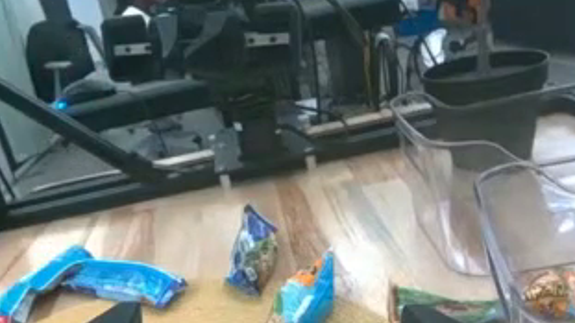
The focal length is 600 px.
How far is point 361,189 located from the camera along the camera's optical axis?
656mm

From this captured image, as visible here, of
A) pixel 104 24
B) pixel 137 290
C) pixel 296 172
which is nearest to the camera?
pixel 137 290

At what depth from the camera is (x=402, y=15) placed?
4.144 ft

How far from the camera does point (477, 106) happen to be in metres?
0.608

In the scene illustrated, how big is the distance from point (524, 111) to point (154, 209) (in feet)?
1.367

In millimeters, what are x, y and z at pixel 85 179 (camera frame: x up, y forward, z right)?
(-25, 824, -285)

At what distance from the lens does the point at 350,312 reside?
42.5cm

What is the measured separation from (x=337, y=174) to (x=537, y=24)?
3.329 m

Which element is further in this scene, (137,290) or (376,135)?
(376,135)

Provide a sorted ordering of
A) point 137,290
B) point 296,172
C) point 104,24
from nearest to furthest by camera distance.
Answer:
point 137,290, point 104,24, point 296,172

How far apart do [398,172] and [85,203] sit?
39.0 centimetres

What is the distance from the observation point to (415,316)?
0.102 metres

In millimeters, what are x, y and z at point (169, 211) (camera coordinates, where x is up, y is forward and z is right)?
(-59, 704, -142)

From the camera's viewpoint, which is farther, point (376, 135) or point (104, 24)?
point (376, 135)

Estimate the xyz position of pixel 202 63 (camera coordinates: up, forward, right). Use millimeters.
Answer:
(85, 534, -76)

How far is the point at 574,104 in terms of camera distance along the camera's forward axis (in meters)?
0.767

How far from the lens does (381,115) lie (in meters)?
0.856

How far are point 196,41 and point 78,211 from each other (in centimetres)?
33.2

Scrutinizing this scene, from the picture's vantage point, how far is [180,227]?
0.645m

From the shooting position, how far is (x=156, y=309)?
1.560 ft

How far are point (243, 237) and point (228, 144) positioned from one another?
0.289m

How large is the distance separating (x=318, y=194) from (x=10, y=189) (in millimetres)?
429
